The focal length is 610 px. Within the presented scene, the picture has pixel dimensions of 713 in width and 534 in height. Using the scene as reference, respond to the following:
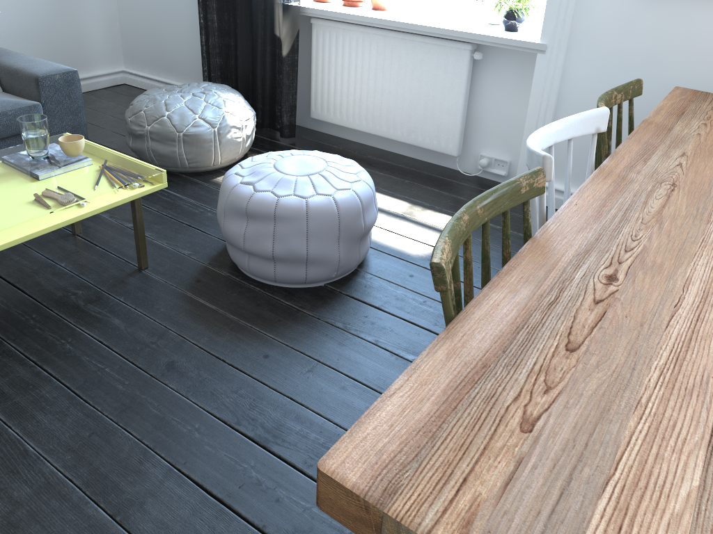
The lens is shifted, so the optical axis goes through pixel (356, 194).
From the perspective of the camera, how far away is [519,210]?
294 centimetres

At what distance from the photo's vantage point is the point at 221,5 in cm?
363

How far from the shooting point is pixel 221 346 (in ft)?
6.33

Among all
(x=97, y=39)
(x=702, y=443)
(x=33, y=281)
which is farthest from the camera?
(x=97, y=39)

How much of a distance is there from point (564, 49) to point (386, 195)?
106 cm

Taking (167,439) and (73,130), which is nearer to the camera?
(167,439)

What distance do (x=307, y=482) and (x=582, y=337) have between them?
89 centimetres

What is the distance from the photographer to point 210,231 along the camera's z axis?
260cm

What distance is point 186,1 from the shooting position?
4.00 meters

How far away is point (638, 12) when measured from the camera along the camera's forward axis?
251 cm

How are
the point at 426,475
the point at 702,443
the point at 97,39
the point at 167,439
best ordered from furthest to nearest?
the point at 97,39 > the point at 167,439 > the point at 702,443 > the point at 426,475

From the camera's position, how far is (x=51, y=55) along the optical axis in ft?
13.6

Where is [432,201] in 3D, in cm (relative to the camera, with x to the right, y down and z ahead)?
(37, 4, 298)

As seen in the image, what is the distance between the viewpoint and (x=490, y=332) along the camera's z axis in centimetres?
89

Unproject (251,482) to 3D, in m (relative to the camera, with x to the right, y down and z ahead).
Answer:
(-0.25, 0.70, 1.48)

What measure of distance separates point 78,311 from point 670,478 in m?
1.89

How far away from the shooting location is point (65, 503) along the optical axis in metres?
1.40

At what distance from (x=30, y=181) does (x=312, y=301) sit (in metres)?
10.2

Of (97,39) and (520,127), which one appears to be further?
(97,39)

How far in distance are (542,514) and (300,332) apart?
144 centimetres

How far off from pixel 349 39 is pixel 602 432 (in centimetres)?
292

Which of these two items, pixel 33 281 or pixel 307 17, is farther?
pixel 307 17

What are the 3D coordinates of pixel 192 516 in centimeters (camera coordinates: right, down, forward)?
(-37, 73, 139)
